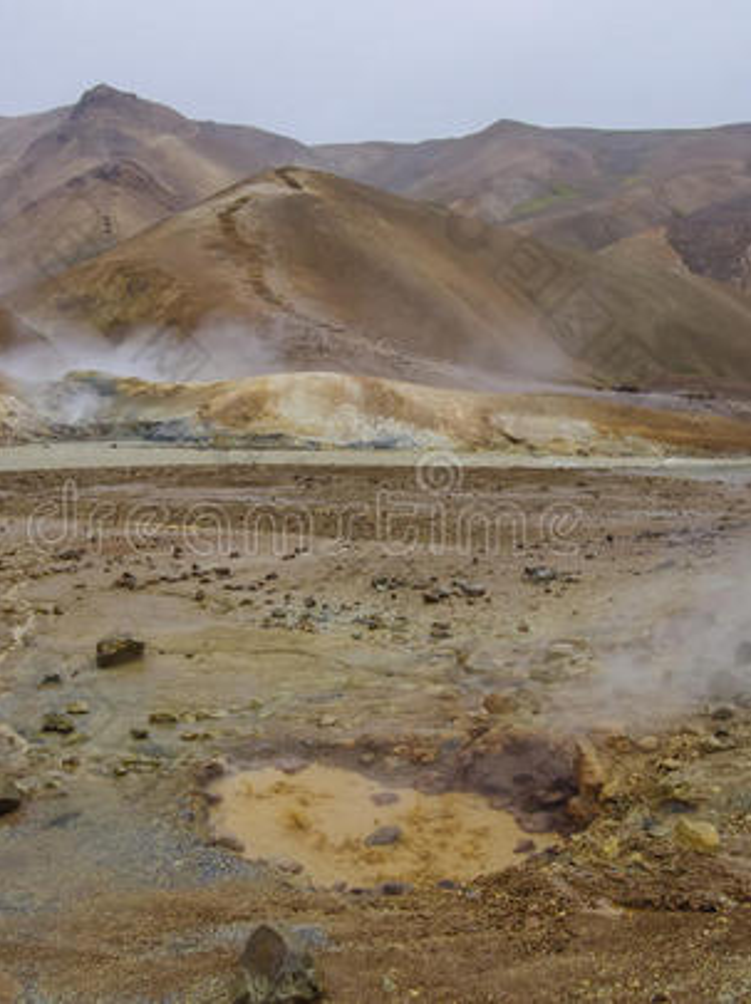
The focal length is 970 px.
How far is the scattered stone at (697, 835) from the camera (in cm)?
466.0
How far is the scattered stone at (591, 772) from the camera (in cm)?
565.2
